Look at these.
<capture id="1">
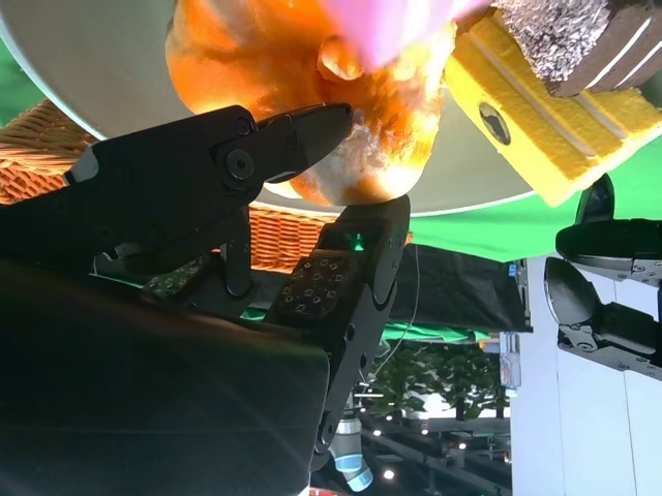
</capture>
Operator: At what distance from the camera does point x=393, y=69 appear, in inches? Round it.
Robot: 5
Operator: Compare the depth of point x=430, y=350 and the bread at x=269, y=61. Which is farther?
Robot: point x=430, y=350
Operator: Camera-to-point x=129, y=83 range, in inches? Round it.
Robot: 6
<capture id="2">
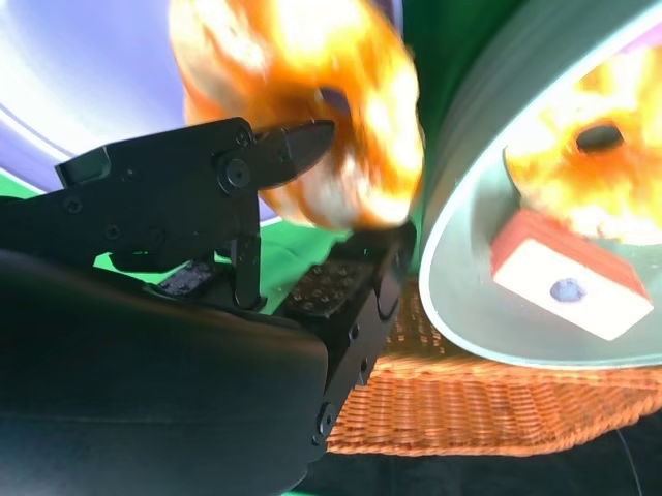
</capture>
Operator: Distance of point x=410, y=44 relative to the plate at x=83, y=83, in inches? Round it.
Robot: 6
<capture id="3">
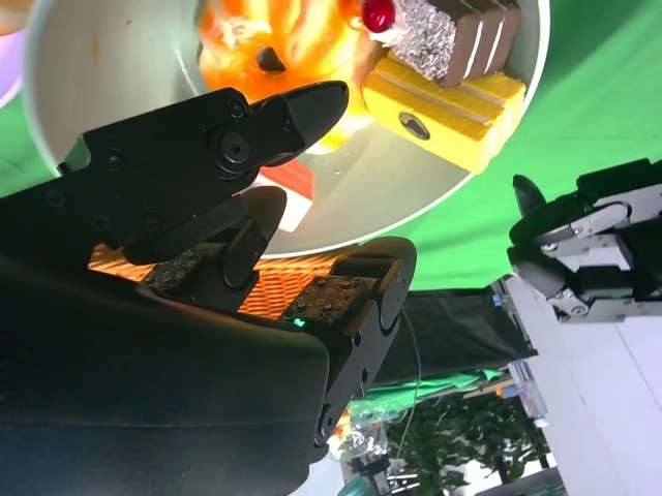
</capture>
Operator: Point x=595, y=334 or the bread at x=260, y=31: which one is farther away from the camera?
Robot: point x=595, y=334
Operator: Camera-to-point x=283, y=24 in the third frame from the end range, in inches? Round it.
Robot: 4
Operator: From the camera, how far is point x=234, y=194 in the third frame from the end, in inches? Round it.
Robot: 3
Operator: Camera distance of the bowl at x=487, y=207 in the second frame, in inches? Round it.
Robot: 9
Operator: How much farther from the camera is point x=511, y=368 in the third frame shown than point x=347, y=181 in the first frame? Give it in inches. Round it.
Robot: 38
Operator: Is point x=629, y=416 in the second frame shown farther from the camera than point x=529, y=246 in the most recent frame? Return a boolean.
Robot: true
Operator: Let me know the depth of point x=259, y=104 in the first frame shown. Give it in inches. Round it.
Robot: 4
